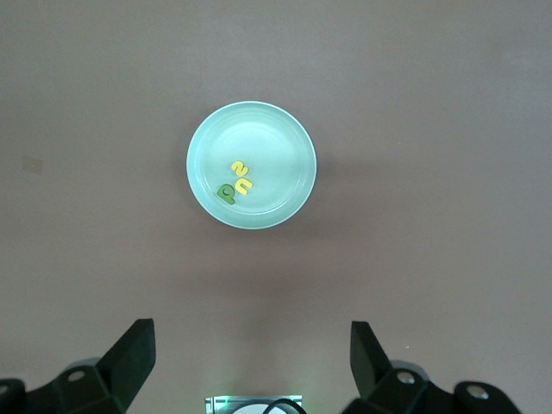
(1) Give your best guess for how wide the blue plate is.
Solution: About 0.197 metres, judging by the image.
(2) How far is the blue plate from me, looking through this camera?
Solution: It's about 0.528 metres away.
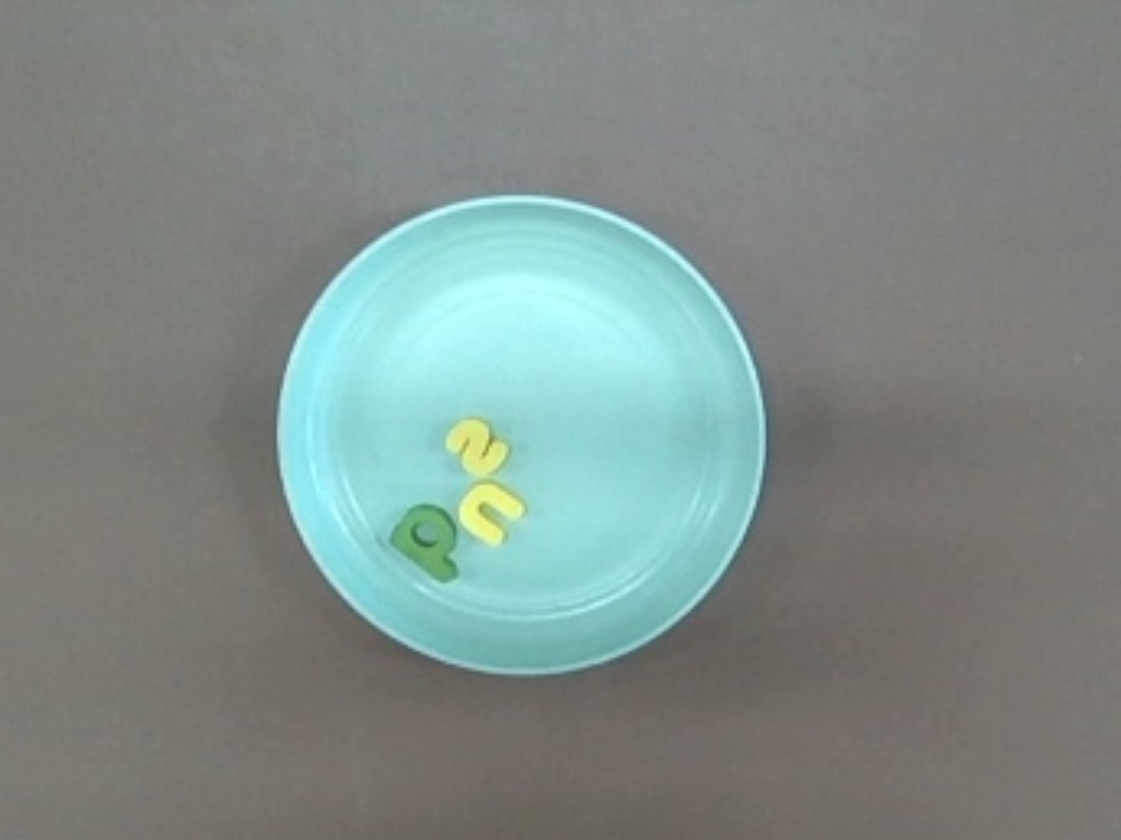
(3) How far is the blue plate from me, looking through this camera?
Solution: It's about 0.532 metres away.
